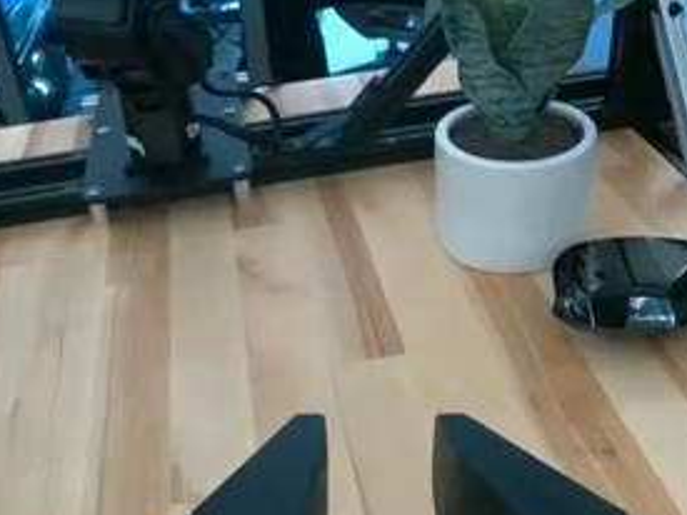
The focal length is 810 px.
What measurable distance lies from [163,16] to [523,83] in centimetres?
23.4

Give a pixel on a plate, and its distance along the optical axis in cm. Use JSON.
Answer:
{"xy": [635, 281], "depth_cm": 43.5}

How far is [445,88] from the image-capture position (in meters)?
0.701

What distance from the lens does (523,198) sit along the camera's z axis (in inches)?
18.54

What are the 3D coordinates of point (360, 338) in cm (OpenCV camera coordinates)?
(0.9, 4.7, 46.1)

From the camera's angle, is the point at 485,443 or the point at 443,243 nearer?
the point at 485,443

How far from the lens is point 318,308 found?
48.7cm

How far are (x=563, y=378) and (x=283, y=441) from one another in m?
0.352

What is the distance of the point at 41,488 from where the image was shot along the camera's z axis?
0.384 m

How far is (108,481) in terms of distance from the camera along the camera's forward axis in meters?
0.385

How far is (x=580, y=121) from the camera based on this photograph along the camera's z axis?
19.50 inches

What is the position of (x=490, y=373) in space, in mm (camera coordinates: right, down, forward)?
(78, 62, 430)

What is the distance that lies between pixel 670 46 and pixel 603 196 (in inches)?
4.63

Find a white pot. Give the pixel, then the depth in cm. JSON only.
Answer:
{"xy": [518, 186], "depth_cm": 46.7}

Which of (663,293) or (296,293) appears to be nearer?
(663,293)

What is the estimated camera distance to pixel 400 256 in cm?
52.6

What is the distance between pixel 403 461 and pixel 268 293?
6.30 inches

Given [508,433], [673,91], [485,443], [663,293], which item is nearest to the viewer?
[485,443]

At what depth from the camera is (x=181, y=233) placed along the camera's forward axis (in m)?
0.571
